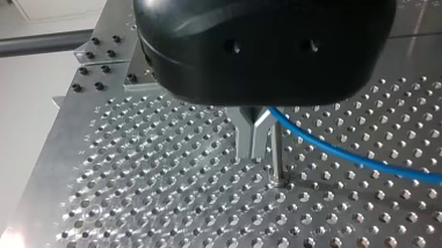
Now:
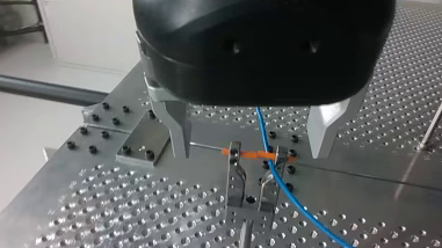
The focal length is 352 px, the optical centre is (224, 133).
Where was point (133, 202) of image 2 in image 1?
[156, 123]
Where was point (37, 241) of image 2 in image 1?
[78, 180]
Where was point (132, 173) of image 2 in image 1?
[145, 98]
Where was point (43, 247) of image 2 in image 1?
[86, 183]
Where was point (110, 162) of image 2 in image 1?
[121, 93]
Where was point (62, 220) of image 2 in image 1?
[94, 156]
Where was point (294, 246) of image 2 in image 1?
[320, 122]
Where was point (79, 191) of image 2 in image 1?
[101, 127]
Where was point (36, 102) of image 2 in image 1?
[23, 68]
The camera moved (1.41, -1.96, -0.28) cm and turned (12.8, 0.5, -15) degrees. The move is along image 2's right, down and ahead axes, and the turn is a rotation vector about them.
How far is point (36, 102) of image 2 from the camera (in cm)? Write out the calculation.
In image 1: (23, 68)
Lens distortion: small
With the camera's turn undone = (23, 68) rotated by (-12.8, -0.5, 15) degrees = (38, 98)
Shift in y = 98 − 102 = -4 px, too small to triangulate
Depth by eye ≈ 177.6 cm
